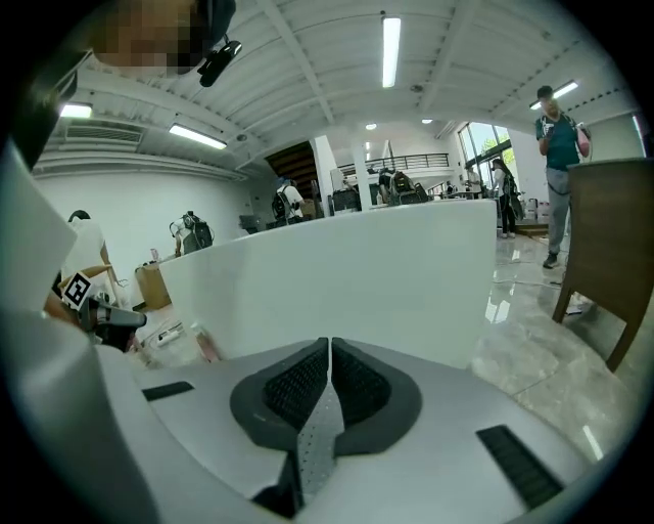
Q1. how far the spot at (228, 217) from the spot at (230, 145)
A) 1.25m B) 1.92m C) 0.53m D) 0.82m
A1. B) 1.92m

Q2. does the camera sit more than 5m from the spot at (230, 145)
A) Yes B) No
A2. B) No

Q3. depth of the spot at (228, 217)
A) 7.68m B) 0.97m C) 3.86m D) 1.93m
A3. C) 3.86m

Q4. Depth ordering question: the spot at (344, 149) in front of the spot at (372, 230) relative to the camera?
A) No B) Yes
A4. A) No

